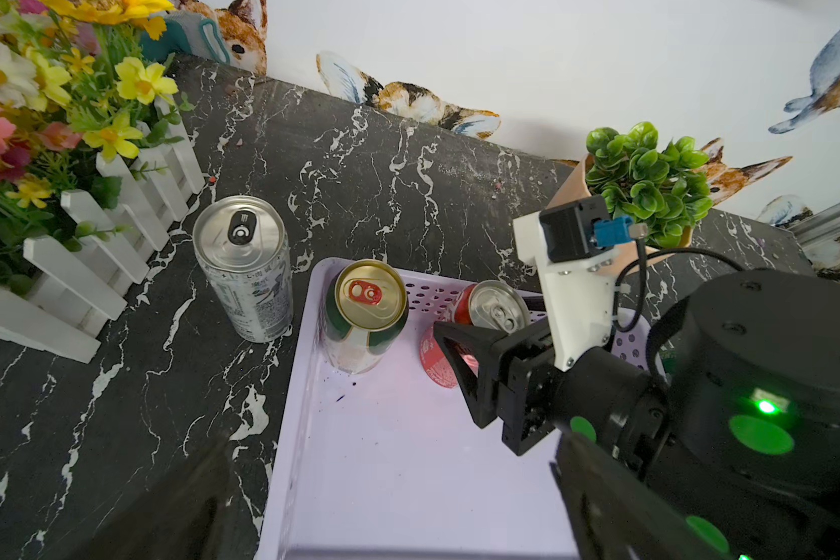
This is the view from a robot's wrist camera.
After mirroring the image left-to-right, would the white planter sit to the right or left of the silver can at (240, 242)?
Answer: right
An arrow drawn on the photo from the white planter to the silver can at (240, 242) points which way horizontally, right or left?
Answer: right
